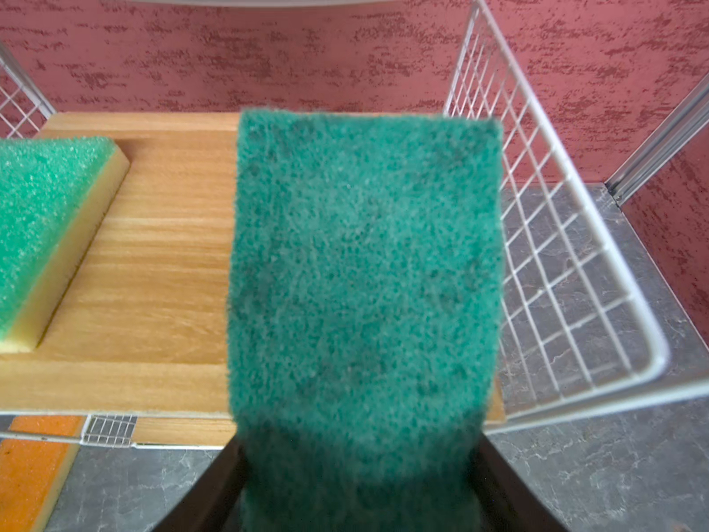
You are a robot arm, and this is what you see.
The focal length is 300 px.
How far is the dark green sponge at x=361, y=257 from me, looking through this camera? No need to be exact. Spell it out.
Seventy-one millimetres.

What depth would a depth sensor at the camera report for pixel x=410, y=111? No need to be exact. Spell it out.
Four hundred thirty millimetres.

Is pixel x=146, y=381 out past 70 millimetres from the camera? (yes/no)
Yes.

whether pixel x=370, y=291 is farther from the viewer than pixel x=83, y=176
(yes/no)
No.

